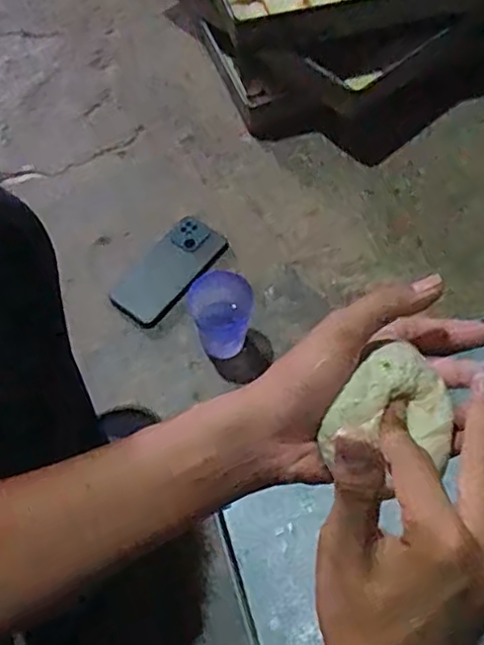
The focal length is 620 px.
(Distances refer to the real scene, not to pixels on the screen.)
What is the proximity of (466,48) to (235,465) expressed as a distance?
0.834m

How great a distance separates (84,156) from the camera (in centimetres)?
98.8

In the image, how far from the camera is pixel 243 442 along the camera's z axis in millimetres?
347

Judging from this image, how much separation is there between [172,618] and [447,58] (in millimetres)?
845

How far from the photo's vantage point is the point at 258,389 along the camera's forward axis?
0.353 metres

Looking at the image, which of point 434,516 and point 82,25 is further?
point 82,25

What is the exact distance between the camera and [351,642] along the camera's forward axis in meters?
0.295

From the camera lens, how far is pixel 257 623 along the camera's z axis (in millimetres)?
677

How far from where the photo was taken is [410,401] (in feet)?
1.167

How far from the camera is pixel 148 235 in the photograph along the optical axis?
0.909m

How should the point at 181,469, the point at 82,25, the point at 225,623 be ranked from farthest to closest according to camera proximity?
1. the point at 82,25
2. the point at 225,623
3. the point at 181,469

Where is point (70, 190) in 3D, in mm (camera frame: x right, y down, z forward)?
(-269, -208, 955)

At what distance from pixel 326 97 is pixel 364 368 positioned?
693 mm

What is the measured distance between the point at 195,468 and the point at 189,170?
701 mm

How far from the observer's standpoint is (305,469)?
35.2cm

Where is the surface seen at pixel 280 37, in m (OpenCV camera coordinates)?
(0.054, -0.409, 0.872)

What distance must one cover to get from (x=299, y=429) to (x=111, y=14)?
1123mm

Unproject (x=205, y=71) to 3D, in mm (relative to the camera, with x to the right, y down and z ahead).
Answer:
(-63, -433, 1050)

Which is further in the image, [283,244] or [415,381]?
[283,244]

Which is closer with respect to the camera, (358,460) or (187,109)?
(358,460)

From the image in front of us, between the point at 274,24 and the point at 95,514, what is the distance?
2.437ft

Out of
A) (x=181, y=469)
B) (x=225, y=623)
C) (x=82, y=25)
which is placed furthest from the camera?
(x=82, y=25)

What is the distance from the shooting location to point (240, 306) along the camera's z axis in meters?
0.798
